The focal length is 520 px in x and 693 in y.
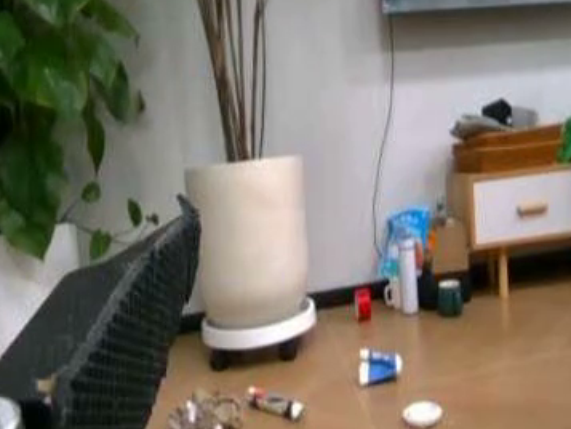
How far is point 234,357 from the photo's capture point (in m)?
1.84

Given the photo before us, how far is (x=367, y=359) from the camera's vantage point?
1.45m

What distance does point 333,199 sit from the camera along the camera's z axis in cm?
220.4

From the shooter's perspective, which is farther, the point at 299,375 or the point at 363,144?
the point at 363,144

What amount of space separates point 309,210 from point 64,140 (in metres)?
0.96

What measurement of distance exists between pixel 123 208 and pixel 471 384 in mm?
1470

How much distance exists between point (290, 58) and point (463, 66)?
2.492 feet

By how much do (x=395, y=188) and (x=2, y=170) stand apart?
1.41 metres

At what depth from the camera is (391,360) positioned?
56.10 inches

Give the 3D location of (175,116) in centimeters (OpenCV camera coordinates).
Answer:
(-43.4, -29.7, 217.9)

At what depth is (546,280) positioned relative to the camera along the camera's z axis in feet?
6.76

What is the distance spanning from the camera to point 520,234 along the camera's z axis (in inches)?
75.07

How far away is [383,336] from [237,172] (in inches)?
25.57

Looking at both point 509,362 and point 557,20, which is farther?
point 557,20

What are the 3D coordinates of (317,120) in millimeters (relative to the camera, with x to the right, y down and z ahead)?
(142, -296, 2192)

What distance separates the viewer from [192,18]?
2.16 metres

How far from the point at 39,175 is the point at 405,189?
1.36 m

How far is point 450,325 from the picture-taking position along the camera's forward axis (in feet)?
5.79

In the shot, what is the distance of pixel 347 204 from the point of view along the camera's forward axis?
2.20 meters

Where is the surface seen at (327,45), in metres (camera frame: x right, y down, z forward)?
(0.181, -0.532, 2.179)

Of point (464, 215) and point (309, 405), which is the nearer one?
point (309, 405)
